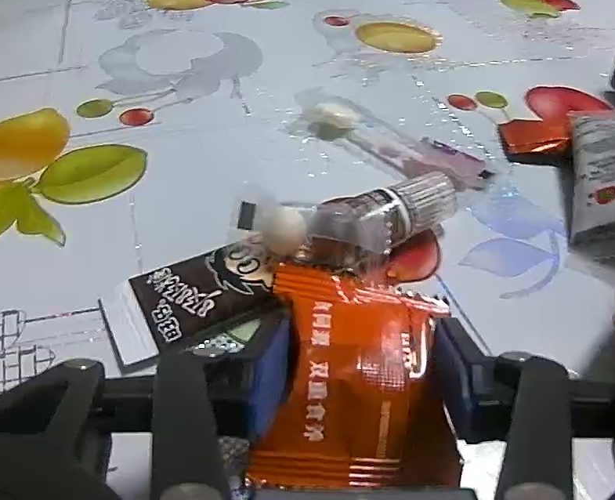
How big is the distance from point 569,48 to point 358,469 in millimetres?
362

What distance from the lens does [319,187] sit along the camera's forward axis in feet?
0.802

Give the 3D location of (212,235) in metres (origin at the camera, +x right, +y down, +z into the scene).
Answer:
(-0.036, -0.005, 0.220)

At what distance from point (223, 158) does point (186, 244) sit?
57 mm

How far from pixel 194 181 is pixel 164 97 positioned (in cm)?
7.6

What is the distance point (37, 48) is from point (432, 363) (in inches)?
12.98

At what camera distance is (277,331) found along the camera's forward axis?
0.133 meters

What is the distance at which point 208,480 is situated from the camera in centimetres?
6.8

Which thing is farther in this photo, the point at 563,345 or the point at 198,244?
the point at 198,244

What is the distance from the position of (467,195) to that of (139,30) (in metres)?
0.250

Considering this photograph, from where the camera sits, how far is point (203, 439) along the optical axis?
0.077 meters

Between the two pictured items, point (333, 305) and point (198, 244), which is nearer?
point (333, 305)

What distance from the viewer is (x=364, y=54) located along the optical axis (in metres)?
0.344

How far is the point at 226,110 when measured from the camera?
0.287 metres

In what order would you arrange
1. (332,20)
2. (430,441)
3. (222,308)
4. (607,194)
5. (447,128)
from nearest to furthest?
(430,441)
(222,308)
(607,194)
(447,128)
(332,20)

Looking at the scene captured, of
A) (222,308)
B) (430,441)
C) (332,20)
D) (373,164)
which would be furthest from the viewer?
(332,20)

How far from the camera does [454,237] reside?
0.738ft

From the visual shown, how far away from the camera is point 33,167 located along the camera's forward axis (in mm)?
245

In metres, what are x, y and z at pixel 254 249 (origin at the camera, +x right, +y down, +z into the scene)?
(-0.018, 0.000, 0.194)

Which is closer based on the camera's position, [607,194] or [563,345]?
[563,345]

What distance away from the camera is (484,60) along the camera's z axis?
1.145 ft

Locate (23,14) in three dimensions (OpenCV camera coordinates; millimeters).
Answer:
(-224, -174, 384)

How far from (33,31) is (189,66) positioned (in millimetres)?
139
